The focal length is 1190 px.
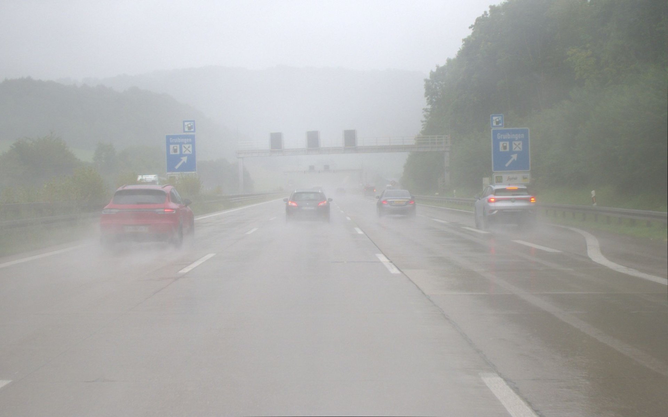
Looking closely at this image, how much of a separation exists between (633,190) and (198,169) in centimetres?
3054

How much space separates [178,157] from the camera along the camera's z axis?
77547 mm

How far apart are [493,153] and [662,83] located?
30.1 meters

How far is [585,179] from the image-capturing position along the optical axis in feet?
251

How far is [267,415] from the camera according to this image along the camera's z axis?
7982 millimetres

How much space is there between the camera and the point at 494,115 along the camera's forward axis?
253 ft

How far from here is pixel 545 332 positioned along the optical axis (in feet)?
251

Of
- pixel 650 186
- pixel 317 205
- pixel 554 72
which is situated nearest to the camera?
pixel 317 205

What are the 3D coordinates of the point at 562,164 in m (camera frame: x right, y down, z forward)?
(14.83, -2.54, 76.76)

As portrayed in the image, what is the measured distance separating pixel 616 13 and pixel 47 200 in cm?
4248

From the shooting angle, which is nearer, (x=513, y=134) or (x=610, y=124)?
(x=610, y=124)

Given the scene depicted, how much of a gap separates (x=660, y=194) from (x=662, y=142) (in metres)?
5.46

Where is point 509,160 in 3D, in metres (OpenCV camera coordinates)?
(11.48, -2.81, 77.05)

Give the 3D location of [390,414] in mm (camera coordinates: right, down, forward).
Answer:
(390, 1399, 7980)

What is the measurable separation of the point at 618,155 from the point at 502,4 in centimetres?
2467

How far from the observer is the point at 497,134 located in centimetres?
7718

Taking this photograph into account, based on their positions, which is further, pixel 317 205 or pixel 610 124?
pixel 610 124

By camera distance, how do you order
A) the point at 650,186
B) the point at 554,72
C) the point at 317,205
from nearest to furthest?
the point at 317,205
the point at 650,186
the point at 554,72

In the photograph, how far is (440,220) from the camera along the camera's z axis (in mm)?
77787

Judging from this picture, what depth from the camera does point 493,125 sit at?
77245 mm

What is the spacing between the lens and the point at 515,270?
254ft

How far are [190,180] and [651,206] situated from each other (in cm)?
3562
